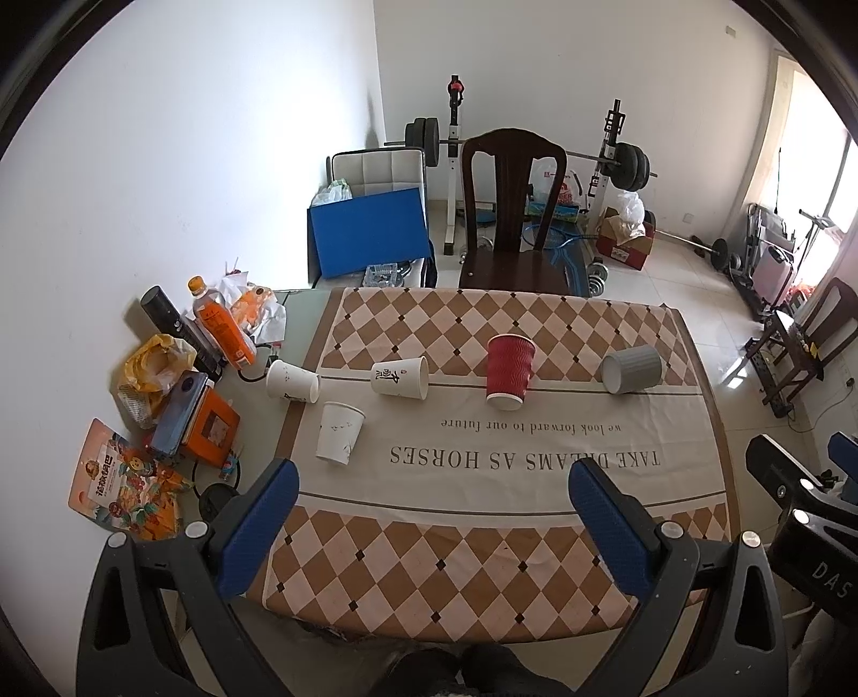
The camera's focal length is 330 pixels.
Question: How long is the red cup seen at [510, 351]?
a: 13cm
b: 21cm
c: 35cm
d: 57cm
Answer: a

Question: What's the minimum gripper opening that fits around the white paper cup seen at [341, 420]?
a: 6cm
b: 4cm
Answer: a

Question: How far away does the white paper cup seen at [341, 420] sit from the point where this was shot?
a: 161cm
b: 291cm
c: 49cm
d: 89cm
Answer: c

